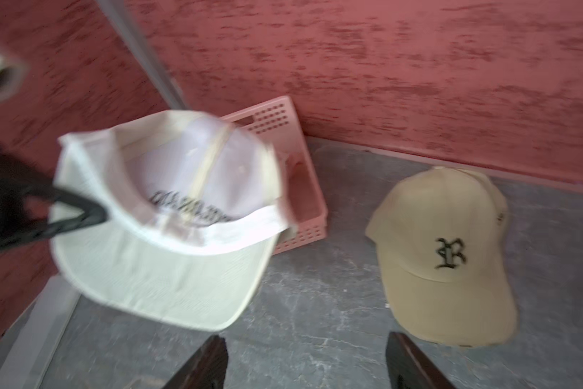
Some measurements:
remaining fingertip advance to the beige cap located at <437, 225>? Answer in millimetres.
224 millimetres
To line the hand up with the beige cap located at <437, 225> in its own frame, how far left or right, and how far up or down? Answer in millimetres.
181 millimetres to the right, then 75 millimetres down
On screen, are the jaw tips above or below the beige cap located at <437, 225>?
below
